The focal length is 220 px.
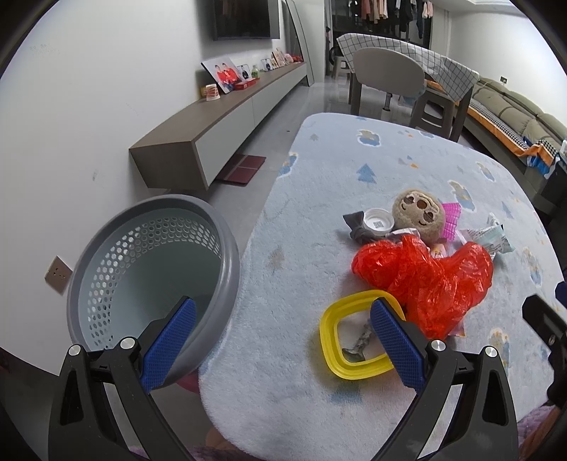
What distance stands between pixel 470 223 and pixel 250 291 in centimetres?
35.0

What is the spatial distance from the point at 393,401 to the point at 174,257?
15.27 inches

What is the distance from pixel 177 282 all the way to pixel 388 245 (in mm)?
379

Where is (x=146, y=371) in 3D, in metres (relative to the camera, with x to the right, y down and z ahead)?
(-0.049, 0.048, 0.056)

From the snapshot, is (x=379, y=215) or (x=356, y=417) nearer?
(x=356, y=417)

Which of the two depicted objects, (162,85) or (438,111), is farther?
(438,111)

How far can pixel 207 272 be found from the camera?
1.211ft

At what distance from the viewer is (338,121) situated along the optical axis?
1.575 feet

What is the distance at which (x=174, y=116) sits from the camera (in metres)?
0.79

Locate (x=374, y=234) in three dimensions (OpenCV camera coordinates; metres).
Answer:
(0.103, -0.003, 0.233)

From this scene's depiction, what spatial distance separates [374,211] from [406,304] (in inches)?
5.37

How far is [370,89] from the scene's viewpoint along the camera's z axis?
2695mm

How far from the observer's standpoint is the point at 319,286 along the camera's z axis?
0.701 ft

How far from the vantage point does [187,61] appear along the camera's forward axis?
2.445 feet

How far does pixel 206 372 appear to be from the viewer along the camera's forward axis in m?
0.16

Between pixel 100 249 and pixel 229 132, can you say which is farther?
pixel 229 132

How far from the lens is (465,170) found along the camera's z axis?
1.178 feet
